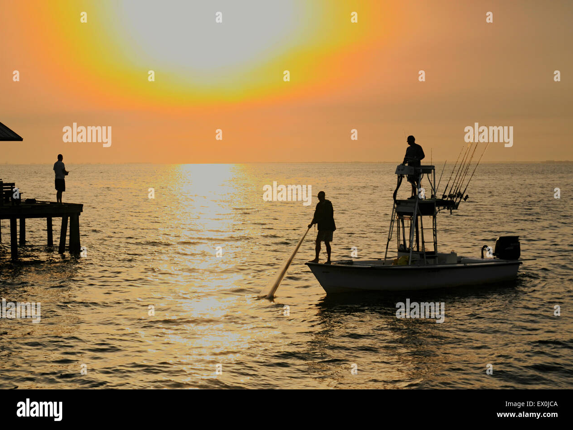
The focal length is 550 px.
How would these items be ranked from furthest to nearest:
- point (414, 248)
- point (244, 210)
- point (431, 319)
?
point (244, 210) → point (414, 248) → point (431, 319)

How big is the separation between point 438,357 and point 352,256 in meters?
18.7

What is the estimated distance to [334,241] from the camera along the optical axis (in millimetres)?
42152

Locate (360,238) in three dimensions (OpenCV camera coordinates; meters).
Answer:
(5.87, 1.83, 43.71)

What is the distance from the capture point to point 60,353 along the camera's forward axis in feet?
47.6

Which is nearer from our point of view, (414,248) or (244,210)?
(414,248)

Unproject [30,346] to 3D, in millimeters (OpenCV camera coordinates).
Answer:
(-7019, 3596, 15102)

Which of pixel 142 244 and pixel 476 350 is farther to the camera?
pixel 142 244

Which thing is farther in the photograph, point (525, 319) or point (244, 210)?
point (244, 210)

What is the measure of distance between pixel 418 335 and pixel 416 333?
0.31 meters

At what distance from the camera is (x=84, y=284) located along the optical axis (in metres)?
24.0

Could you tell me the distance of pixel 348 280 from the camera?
20841 millimetres

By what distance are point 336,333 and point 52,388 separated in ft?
26.8

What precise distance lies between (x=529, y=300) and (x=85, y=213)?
56008 millimetres

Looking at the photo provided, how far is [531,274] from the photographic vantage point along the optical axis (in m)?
27.8

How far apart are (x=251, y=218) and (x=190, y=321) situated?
4638 cm

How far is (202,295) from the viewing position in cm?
2197

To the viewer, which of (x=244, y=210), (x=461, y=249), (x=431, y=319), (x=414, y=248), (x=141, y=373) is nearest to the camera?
(x=141, y=373)

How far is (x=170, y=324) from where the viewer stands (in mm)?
17364

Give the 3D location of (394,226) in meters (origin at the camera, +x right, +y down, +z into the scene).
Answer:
(11.45, 1.20, 58.49)

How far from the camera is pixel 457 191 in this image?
72.0 ft

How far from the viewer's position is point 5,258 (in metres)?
31.9

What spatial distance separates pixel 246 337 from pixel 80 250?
21.4 meters
